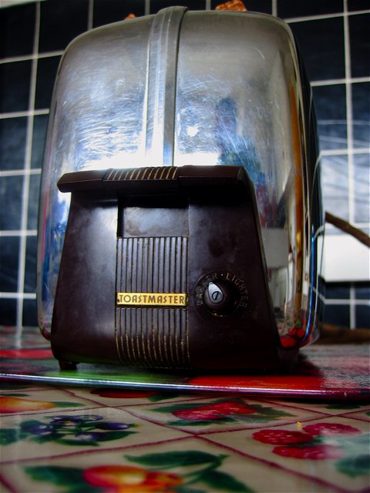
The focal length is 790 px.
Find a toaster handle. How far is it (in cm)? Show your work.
Location: (158, 179)
Opposite edges: (58, 182), (249, 179)
Size in the image = sqrt((249 - 58)**2 + (182 - 179)**2) = 191 px
True size ~ 9.9 cm
Depth = focal length * true size / size in the image = 790 * 9.9 / 191 = 40.9 cm
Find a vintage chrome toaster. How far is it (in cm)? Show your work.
Location: (179, 195)
Opposite edges: (170, 367), (192, 13)
Size in the image = sqrt((192 - 170)**2 + (367 - 13)**2) = 355 px
True size ~ 19.4 cm
Depth = focal length * true size / size in the image = 790 * 19.4 / 355 = 43.2 cm
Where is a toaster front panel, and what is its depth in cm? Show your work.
Location: (153, 301)
Opposite edges: (151, 236), (153, 366)
Size in the image = sqrt((153 - 151)**2 + (366 - 236)**2) = 130 px
True size ~ 6.9 cm
Depth = focal length * true size / size in the image = 790 * 6.9 / 130 = 41.9 cm
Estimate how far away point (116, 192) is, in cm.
42.9
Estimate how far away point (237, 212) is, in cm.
42.0
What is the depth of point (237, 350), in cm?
41.4
